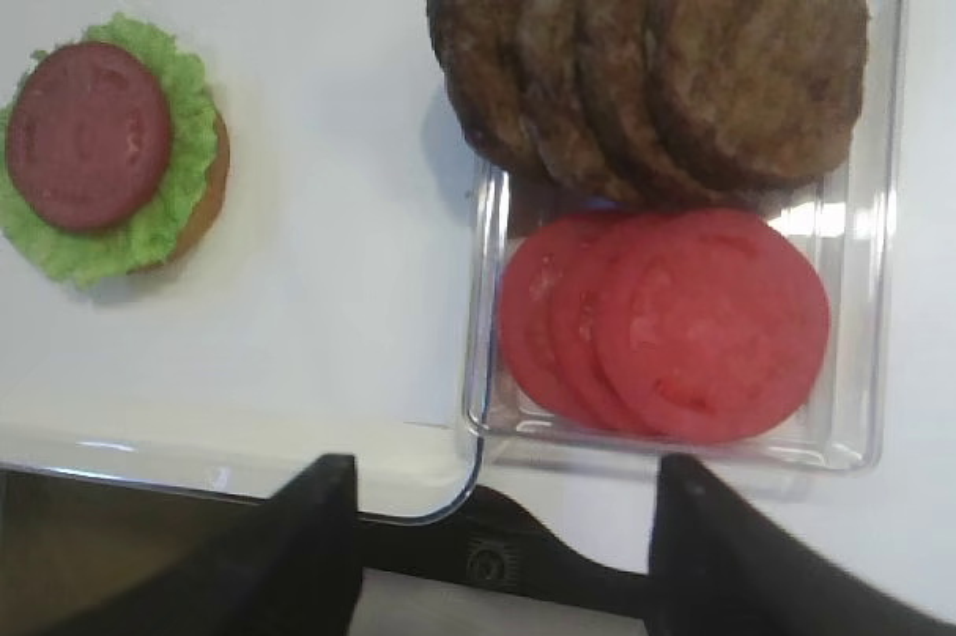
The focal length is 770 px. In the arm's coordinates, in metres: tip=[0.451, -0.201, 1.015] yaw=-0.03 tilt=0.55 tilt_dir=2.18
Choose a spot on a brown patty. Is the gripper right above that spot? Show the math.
Brown patty: at (470, 30)
Going straight down, the gripper lands at: (667, 468)
Error right in the image: about -0.052 m
Error up in the image: about 0.143 m
Image right, in the arm's axes = (cos(yaw), sin(yaw)) = (cos(-0.03), sin(-0.03)) = (1.000, -0.030)
Image up, in the arm's axes = (-sin(yaw), cos(yaw)) = (0.030, 1.000)
Move = error right * image right + error up * image up = -0.052 * (1.000, -0.030) + 0.143 * (0.030, 1.000) = (-0.048, 0.145) m
Target = tip + move = (0.451, -0.201) + (-0.048, 0.145) = (0.403, -0.056) m
Length of the move = sqrt((-0.048)^2 + 0.145^2) = 0.153 m
Lined up (within 0.02 m)? 0.153 >= 0.02, so no
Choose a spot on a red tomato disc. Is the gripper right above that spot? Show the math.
Red tomato disc: at (712, 329)
Going straight down, the gripper lands at: (667, 468)
Error right in the image: about 0.018 m
Error up in the image: about 0.051 m
Image right, in the arm's axes = (cos(yaw), sin(yaw)) = (cos(-0.03), sin(-0.03)) = (1.000, -0.030)
Image up, in the arm's axes = (-sin(yaw), cos(yaw)) = (0.030, 1.000)
Move = error right * image right + error up * image up = 0.018 * (1.000, -0.030) + 0.051 * (0.030, 1.000) = (0.020, 0.050) m
Target = tip + move = (0.451, -0.201) + (0.020, 0.050) = (0.471, -0.151) m
Length of the move = sqrt(0.020^2 + 0.050^2) = 0.054 m
Lined up (within 0.02 m)? 0.054 >= 0.02, so no
